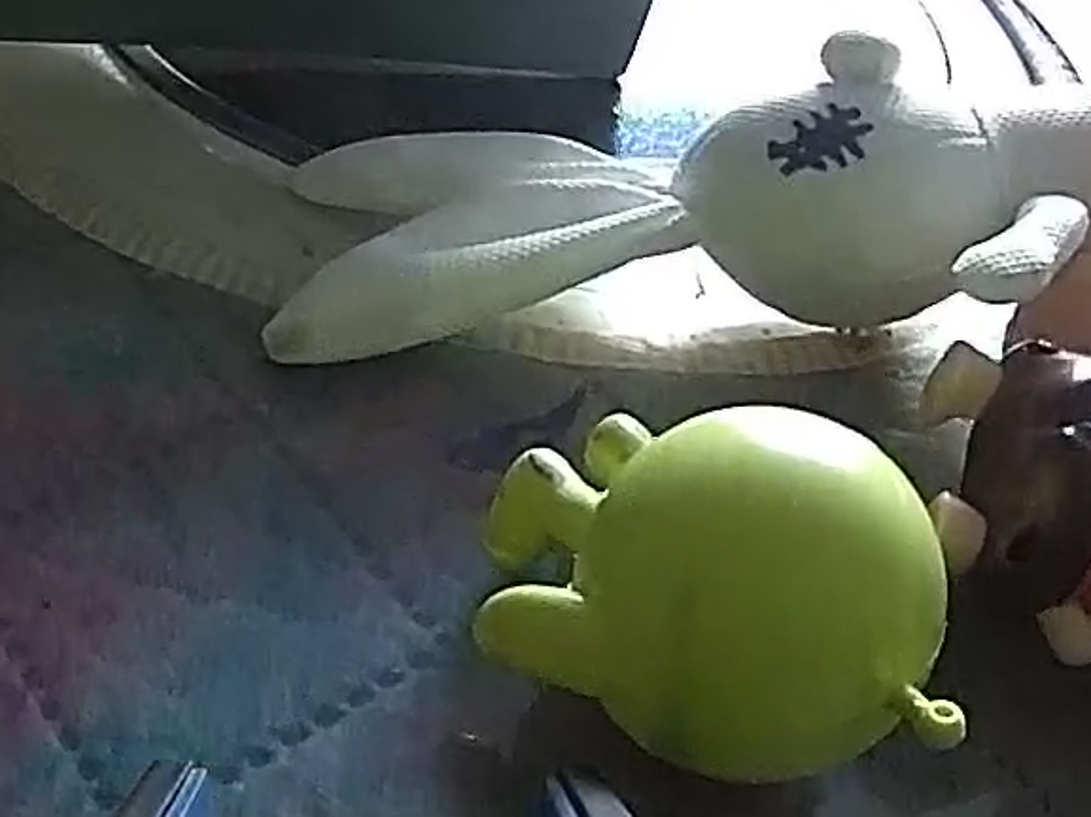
Sharing only one half of the picture, left or right, which half would mostly show the green toy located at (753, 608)?

right

Reading the photo row by row from the bottom, which of the white plush rabbit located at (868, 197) or the green toy would you reach first?

the green toy

Suppose the green toy gets flicked horizontally so it crosses the whole picture before leaving. Does it go right or left?

left

